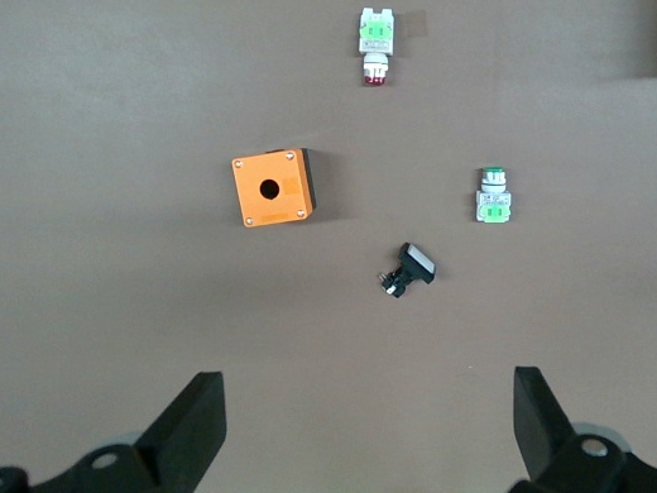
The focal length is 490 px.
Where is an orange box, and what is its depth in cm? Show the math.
Position in the image: (274, 180)
Opposite edges: (237, 193), (311, 182)
Apparent span = √((311 - 237)² + (193 - 182)²) = 75 px
Actual span ≈ 8.0 cm
Distance from the camera = focal length × actual span / apparent span = 490 × 8.0 / 75 = 52.3 cm
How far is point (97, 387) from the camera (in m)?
0.636
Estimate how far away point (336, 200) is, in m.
0.599
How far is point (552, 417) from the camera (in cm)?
11.8
